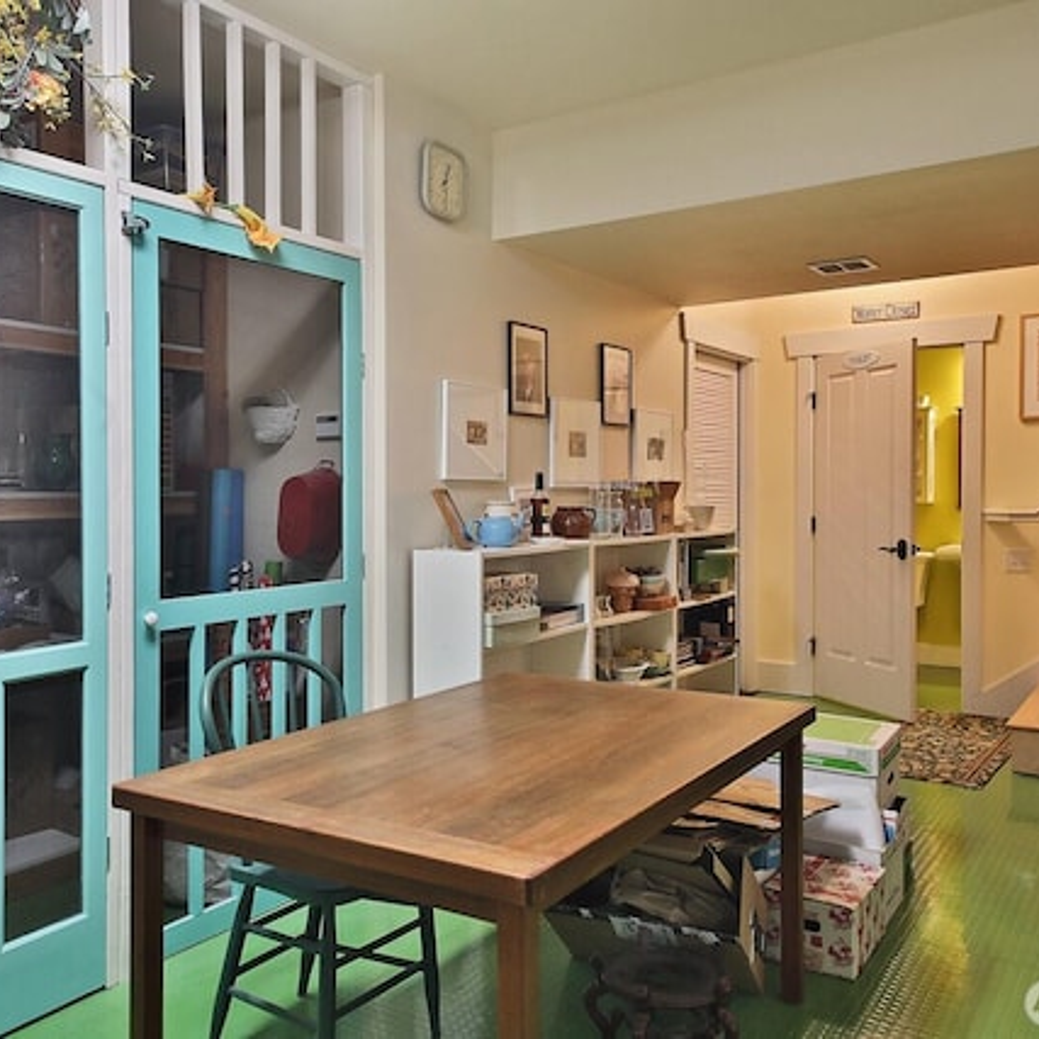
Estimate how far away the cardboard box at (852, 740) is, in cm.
306.2
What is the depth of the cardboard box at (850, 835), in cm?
296.5
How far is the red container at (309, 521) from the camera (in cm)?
323.8
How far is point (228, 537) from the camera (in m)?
2.94
